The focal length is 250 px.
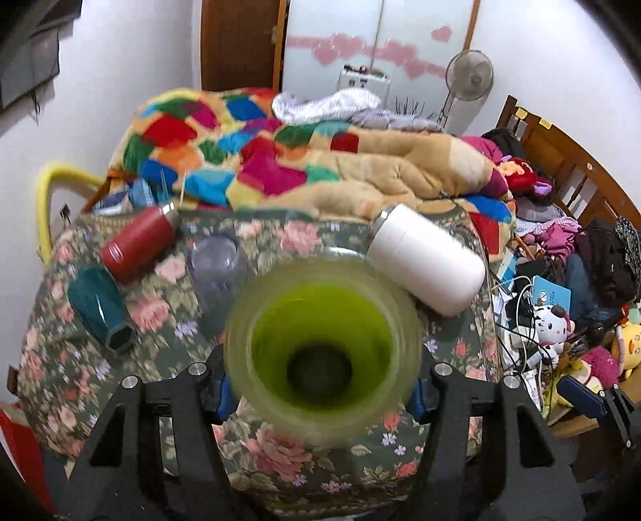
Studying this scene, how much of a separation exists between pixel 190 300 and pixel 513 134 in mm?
1542

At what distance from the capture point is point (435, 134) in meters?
0.579

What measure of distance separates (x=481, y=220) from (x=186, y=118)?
886 millimetres

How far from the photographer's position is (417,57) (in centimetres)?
137.1

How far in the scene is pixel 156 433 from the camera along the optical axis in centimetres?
5.4

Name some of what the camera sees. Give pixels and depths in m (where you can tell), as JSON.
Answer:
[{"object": "teal cup", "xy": [102, 311]}, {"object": "clear cup", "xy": [214, 261]}, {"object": "red bottle", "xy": [138, 249], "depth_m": 0.248}, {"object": "green cup", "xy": [323, 345]}]

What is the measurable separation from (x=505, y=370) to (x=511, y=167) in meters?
0.812

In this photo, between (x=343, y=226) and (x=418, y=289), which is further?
(x=343, y=226)

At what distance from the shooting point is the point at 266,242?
31.9 cm

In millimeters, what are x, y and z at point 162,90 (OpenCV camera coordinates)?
(-1347, -1424, 1396)

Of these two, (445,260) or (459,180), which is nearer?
(445,260)

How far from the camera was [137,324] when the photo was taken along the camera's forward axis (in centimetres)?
23.0

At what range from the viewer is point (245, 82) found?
1994 mm

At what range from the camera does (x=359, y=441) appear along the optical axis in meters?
0.188

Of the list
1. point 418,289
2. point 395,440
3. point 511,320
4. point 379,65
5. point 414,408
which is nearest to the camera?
point 414,408

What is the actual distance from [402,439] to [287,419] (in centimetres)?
19.8

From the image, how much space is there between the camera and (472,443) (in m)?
0.180

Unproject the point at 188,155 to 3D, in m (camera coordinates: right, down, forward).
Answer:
(-0.347, -0.271, 0.539)
